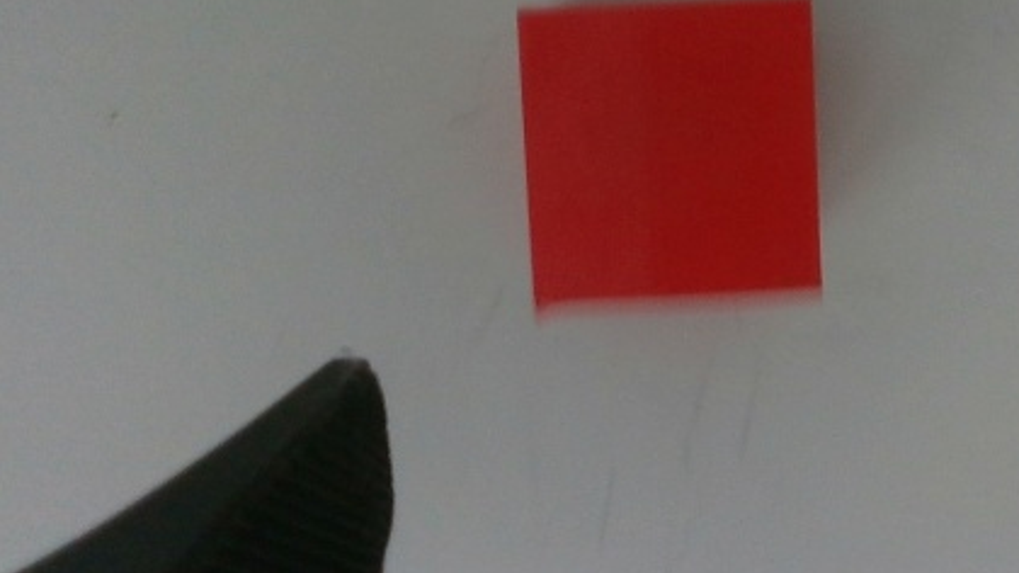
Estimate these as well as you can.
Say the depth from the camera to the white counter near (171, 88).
9.2 in
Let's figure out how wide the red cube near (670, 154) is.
1.8 in
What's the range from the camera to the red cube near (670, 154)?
6.9 in
